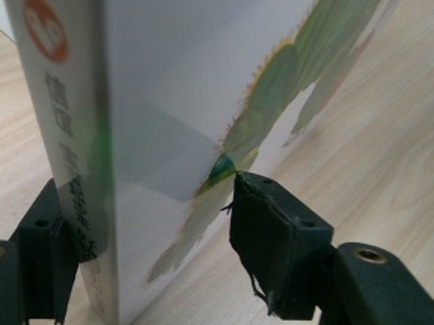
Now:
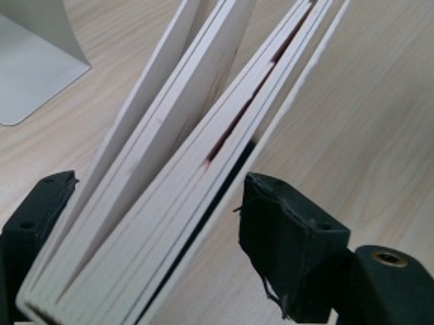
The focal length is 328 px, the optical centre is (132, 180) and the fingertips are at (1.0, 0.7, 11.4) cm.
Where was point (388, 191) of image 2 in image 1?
[423, 183]
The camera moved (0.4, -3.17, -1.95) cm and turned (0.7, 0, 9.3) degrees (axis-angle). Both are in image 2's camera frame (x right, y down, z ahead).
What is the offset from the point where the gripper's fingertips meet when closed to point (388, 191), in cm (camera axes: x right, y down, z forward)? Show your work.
In image 1: (423, 183)
Lens distortion: small
Without the rotation = (423, 183) rotated by (-0.7, 0, -9.3) degrees = (420, 140)
Disparity in y = 140 − 191 = -51 px
Pixels from centre = 140 − 180 = -40 px
Depth = (focal length × move down − pixels from centre × move ahead) / disparity = (328 × (-3.17) − (-40) × (-1.95)) / (-51) = (-1039.76 − 78) / (-51) = -1117.76 / (-51) = 21.9 cm
Right of the camera = (x − centre x) × depth / focal length = (388 − 132) × 21.9 / 328 = 17.1 cm
Down from the camera = (y − centre y) × depth / focal length = (191 − 180) × 21.9 / 328 = 0.7 cm
From the fingertips = (right, down, depth) − fingertips = (17.1, 0.7, 21.9) − (1.0, 0.7, 11.4) = (16.1, 0.0, 10.5) cm
Between the fingers? no
